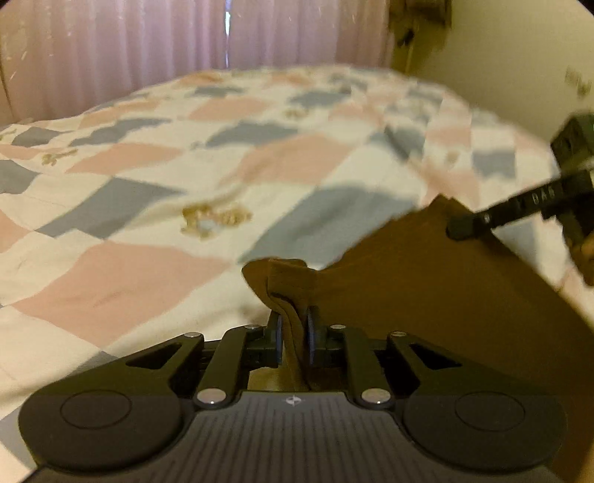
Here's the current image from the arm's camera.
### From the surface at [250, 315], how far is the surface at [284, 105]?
50.0 cm

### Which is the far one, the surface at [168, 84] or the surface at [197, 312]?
The surface at [168, 84]

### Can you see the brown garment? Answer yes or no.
Yes

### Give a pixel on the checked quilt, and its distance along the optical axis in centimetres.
[148, 222], 25.9 cm

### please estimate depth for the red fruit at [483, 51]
Not in this picture

